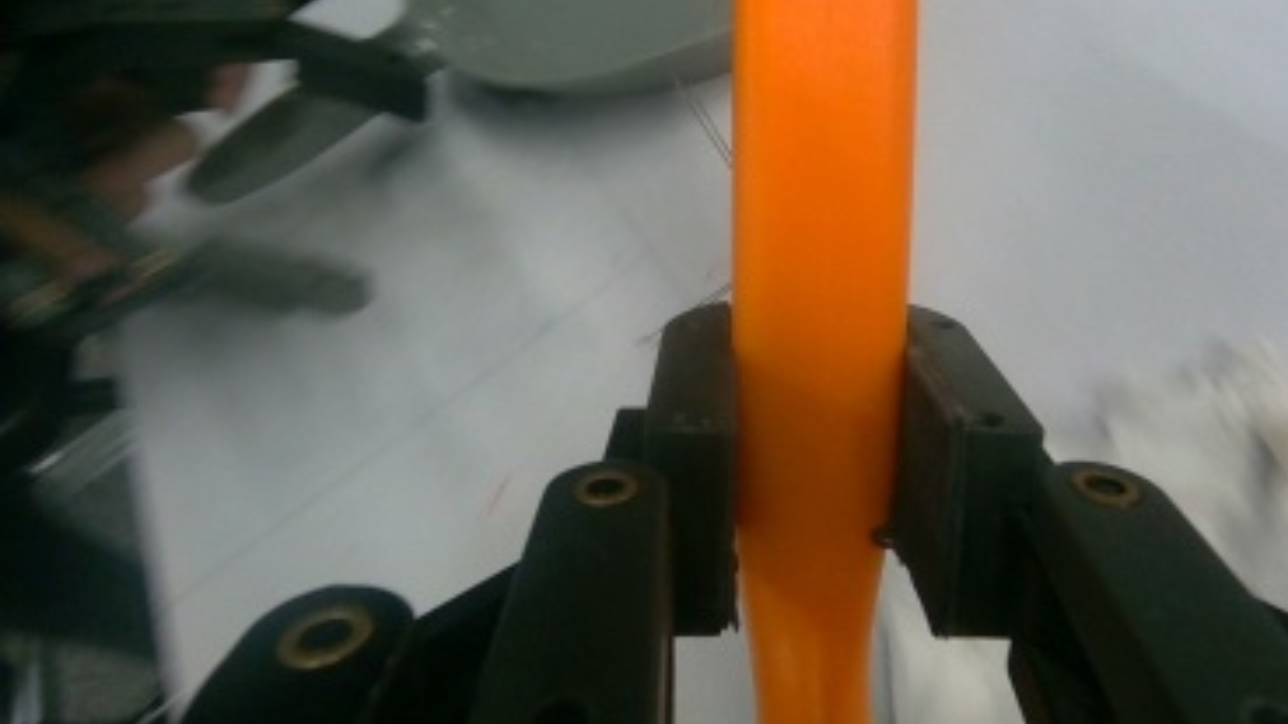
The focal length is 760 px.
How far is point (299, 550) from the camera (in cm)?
24.0
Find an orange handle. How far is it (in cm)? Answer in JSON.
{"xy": [824, 169], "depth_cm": 8.7}
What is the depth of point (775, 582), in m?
0.10
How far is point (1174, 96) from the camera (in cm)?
22.0
